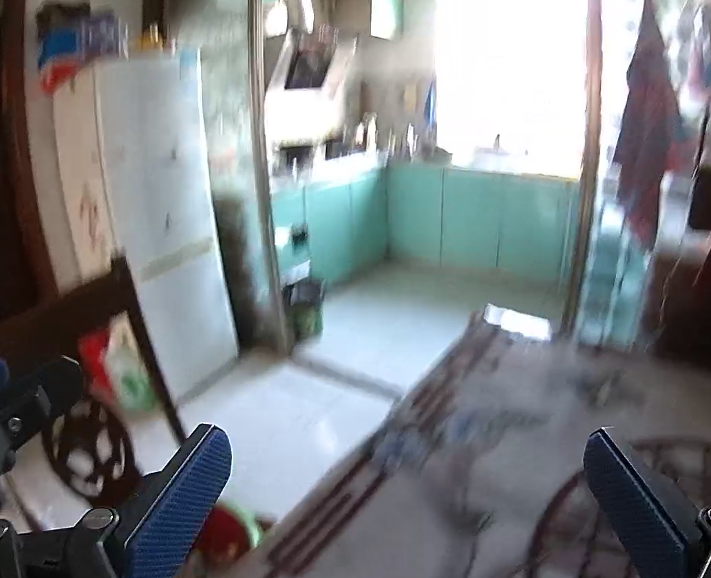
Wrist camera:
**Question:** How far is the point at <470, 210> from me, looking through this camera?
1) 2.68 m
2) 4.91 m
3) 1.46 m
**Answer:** 1

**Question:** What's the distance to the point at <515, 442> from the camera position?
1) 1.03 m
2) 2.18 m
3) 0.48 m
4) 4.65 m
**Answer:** 3

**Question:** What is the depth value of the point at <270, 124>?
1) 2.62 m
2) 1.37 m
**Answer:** 1

